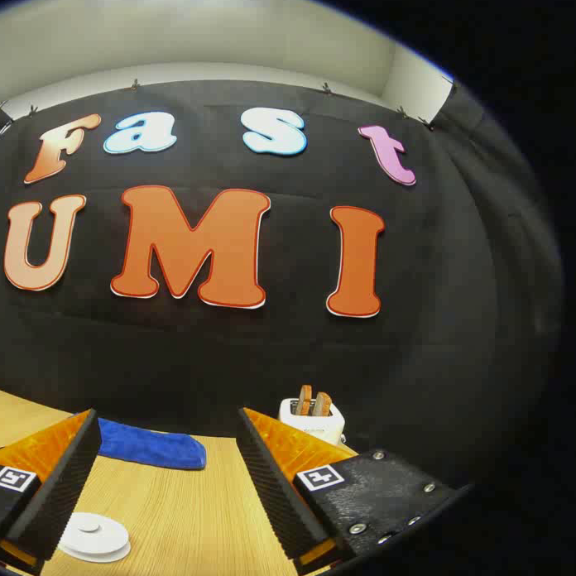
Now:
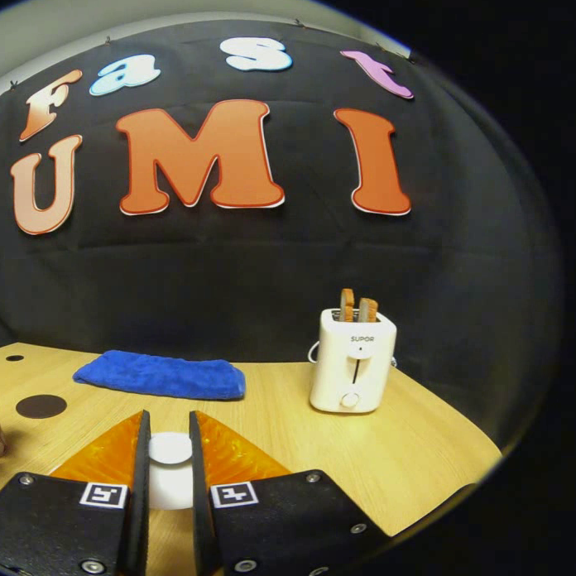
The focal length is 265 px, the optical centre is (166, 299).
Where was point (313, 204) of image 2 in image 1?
[290, 304]
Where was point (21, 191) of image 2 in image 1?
[15, 239]
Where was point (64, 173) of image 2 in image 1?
[62, 234]
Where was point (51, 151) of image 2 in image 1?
[53, 206]
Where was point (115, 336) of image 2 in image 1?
[87, 399]
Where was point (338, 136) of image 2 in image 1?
[328, 236]
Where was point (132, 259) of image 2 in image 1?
[113, 334]
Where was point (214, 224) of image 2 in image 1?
[196, 316]
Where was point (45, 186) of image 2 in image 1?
[41, 242]
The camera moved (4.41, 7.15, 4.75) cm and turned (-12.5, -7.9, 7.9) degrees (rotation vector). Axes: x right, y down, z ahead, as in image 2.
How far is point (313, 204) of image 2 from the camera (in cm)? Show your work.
Match in image 1: (290, 304)
Lens distortion: too large to triangulate
Estimated depth ≈ 42.2 cm
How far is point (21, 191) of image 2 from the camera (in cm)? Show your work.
Match in image 1: (15, 239)
Lens distortion: too large to triangulate
Estimated depth ≈ 68.4 cm
